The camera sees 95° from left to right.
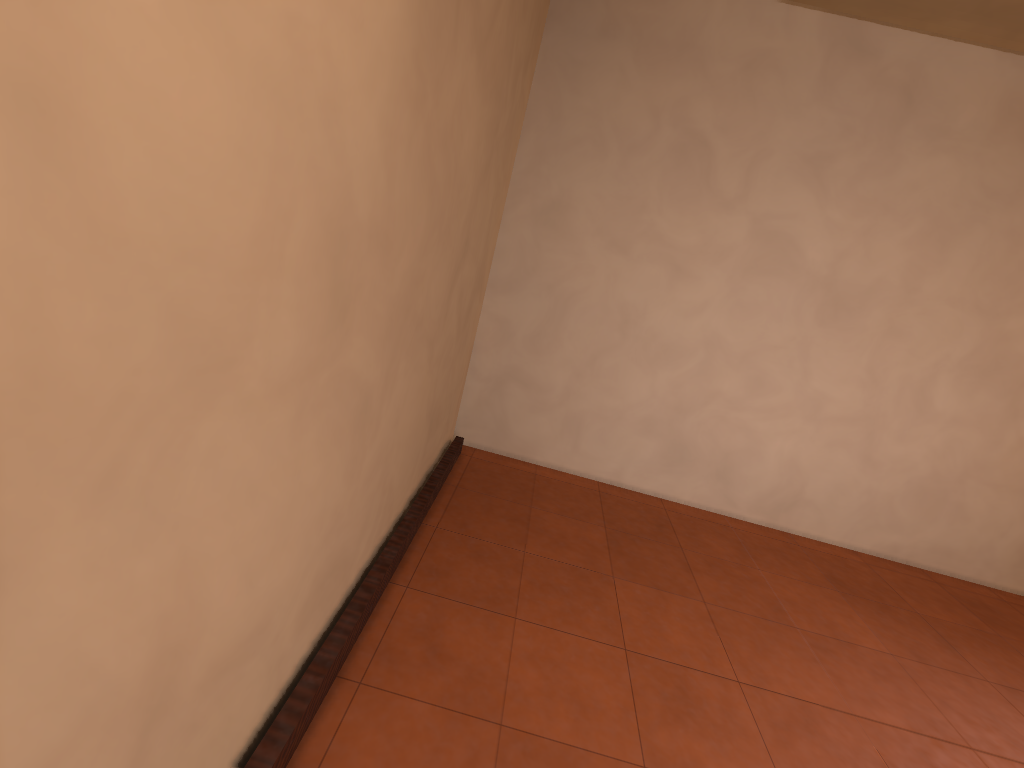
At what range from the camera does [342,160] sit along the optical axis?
914mm

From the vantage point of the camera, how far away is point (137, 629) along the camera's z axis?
2.259 feet

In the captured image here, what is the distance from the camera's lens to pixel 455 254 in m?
2.041

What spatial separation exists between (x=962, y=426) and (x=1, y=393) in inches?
174.69

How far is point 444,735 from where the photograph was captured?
144.4 cm

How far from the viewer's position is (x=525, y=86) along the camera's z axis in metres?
2.655

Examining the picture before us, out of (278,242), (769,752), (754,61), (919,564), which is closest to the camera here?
(278,242)

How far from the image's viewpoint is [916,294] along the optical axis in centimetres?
298.4

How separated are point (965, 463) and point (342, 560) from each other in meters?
4.017

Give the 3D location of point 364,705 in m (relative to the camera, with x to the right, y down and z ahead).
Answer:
(-0.464, 1.012, 1.473)

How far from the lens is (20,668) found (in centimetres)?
52.1

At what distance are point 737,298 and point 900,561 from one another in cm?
231.6

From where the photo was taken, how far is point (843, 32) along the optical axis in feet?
8.852

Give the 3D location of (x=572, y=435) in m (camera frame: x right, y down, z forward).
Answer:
(0.446, 0.380, 3.452)

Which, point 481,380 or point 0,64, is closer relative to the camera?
point 0,64

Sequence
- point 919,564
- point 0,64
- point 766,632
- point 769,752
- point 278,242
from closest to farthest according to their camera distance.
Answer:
1. point 0,64
2. point 278,242
3. point 769,752
4. point 766,632
5. point 919,564

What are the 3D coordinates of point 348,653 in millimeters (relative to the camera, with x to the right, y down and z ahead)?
(-567, 934, 1622)

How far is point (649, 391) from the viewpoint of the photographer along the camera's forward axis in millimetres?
3314

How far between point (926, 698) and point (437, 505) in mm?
2477

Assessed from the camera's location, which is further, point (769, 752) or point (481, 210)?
point (481, 210)

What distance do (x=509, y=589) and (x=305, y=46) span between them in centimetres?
206.4

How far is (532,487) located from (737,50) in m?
2.959

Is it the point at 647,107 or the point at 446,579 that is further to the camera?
the point at 647,107
